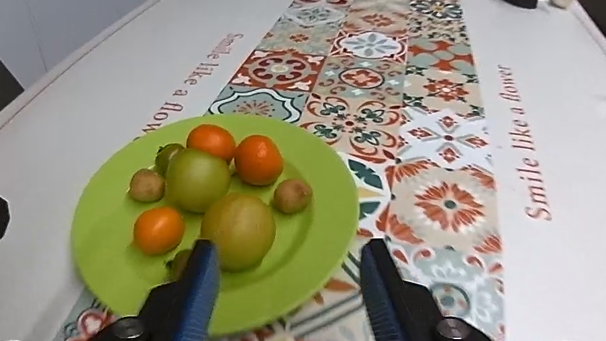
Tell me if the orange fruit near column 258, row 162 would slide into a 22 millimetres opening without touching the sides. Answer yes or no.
No.
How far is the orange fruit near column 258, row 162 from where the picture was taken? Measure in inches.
12 inches from the camera.
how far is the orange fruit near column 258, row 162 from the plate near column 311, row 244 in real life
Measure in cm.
It comes to 8 centimetres.
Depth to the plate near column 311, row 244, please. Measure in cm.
It's 27 centimetres away.
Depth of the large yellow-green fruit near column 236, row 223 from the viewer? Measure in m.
Around 0.25 metres.
